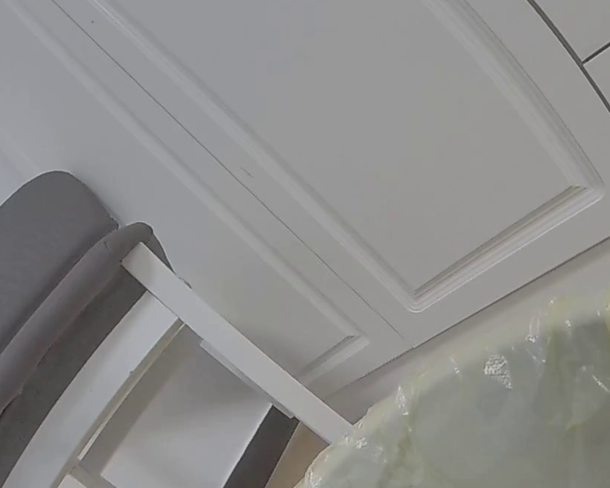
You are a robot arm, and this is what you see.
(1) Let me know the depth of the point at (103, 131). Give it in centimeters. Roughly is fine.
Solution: 64 cm
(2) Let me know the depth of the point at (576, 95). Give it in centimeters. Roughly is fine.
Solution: 32 cm
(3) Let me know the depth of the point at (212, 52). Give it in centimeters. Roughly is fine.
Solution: 49 cm
